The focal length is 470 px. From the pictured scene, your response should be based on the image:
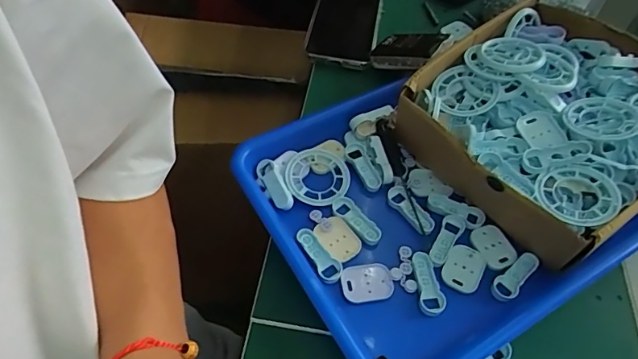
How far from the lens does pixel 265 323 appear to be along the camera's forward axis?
1.168 ft

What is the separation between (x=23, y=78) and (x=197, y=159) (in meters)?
0.516

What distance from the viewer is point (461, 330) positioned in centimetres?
34.2

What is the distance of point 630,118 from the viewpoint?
0.371m

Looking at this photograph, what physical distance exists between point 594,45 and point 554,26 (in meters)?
0.039

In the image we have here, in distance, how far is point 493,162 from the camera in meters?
0.376

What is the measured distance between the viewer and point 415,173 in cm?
43.8

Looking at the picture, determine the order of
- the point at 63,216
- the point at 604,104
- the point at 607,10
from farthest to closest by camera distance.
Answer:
the point at 607,10 → the point at 604,104 → the point at 63,216

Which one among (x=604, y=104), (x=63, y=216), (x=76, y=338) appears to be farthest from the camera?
(x=604, y=104)

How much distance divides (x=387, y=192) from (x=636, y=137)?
19.9 centimetres

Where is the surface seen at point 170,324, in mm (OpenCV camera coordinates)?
(-85, 83, 269)

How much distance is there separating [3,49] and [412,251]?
0.305 meters

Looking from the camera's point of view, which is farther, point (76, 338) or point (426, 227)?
point (426, 227)

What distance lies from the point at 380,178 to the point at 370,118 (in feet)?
0.214

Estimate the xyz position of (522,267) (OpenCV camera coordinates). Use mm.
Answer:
(163, 71, 378)

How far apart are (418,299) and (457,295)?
3.2 cm

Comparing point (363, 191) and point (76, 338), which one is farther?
point (363, 191)

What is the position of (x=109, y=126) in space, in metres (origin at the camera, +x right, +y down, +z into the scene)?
(-0.114, -0.029, 0.256)

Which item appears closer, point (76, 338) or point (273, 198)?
point (76, 338)

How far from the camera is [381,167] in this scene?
0.427 meters

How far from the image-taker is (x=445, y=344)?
0.335 m

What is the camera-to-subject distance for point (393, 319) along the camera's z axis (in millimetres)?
356

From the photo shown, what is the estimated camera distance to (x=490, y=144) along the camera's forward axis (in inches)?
15.15
